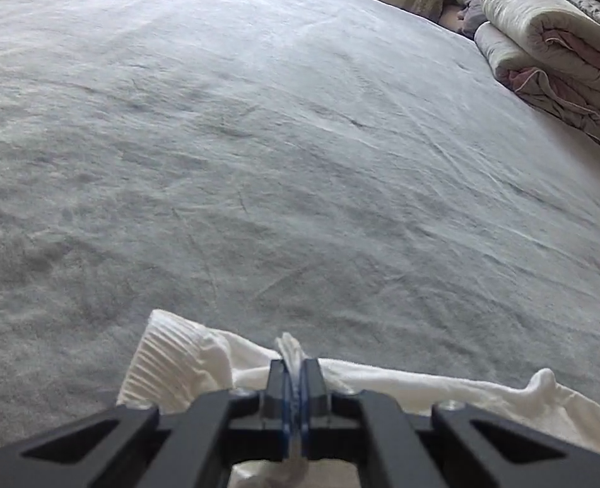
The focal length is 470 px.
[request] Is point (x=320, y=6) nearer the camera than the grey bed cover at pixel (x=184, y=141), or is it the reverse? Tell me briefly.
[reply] It's the grey bed cover at pixel (x=184, y=141).
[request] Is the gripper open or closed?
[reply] The gripper is closed, pinching some cloth between its jaws.
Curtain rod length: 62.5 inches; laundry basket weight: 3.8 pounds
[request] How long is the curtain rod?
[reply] The curtain rod is 62.5 inches long.
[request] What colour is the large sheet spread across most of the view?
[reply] Grey
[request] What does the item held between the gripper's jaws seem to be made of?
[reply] Soft fabric
